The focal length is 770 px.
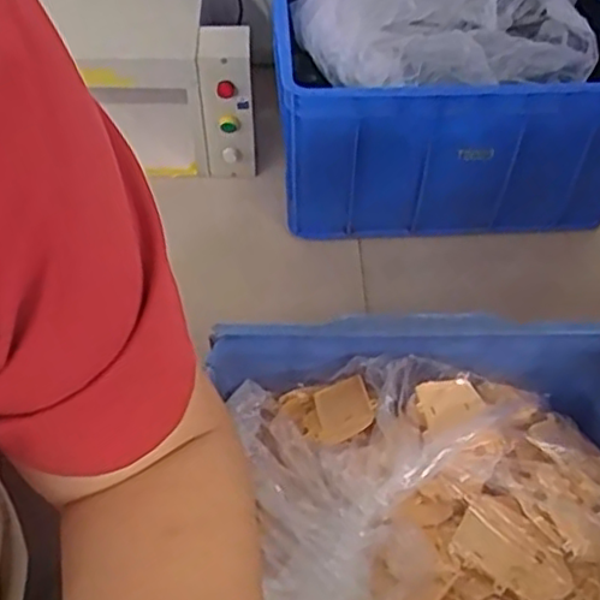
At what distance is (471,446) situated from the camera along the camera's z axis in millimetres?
669

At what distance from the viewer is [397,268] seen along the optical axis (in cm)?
138.0

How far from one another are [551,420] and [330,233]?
656mm

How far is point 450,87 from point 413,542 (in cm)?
68.1

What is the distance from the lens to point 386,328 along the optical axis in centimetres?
73.6

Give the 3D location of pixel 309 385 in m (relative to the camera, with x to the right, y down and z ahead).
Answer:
(0.010, 0.084, 0.765)

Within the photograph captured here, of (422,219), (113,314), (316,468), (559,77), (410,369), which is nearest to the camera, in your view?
(113,314)

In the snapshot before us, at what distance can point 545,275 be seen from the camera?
1.496 metres

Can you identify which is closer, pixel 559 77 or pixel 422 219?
pixel 559 77

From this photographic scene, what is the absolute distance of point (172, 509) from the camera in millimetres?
302

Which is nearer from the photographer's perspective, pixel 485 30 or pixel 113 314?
pixel 113 314

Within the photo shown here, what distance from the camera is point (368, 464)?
0.648 metres

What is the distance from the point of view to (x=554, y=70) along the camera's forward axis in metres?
1.147

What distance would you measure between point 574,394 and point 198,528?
57.4 centimetres

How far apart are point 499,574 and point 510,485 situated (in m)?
0.076

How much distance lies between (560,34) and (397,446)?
2.761 feet

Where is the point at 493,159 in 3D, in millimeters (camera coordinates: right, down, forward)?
(309, -224, 1208)

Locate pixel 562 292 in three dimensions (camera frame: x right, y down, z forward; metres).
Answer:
(0.513, -0.014, 1.485)

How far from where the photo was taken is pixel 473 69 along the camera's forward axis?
1072 mm

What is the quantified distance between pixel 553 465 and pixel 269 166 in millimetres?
905

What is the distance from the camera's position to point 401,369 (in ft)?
2.362

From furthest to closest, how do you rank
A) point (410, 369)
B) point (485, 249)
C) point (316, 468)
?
1. point (485, 249)
2. point (410, 369)
3. point (316, 468)

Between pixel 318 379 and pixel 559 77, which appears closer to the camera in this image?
pixel 318 379
